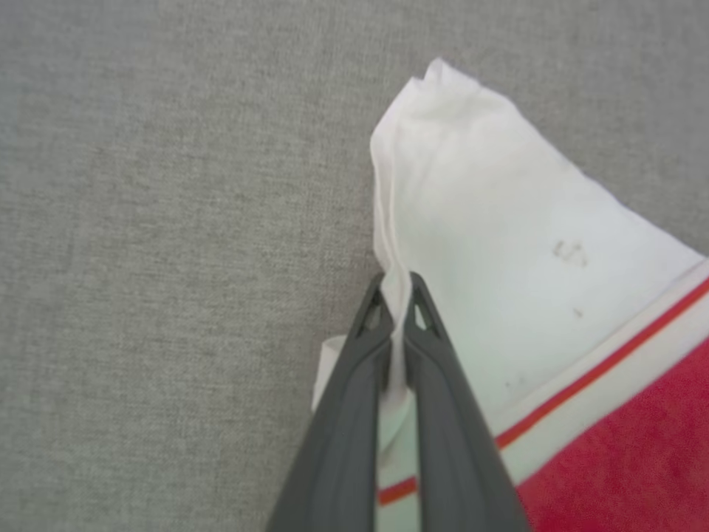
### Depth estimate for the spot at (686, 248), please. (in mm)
118

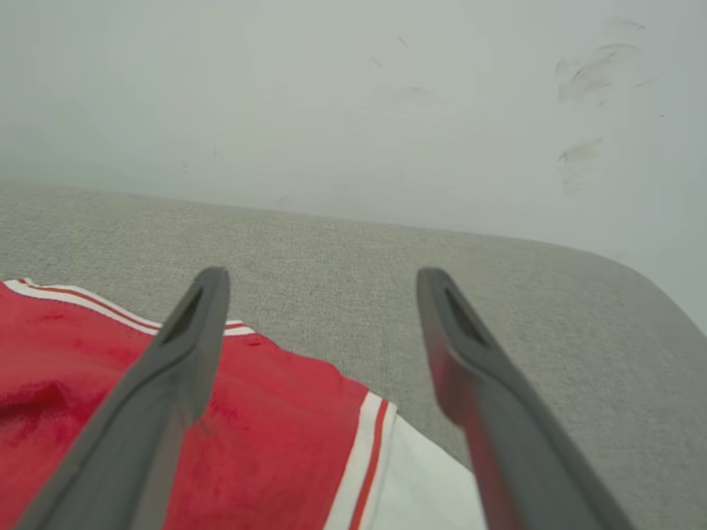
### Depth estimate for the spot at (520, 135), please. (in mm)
560

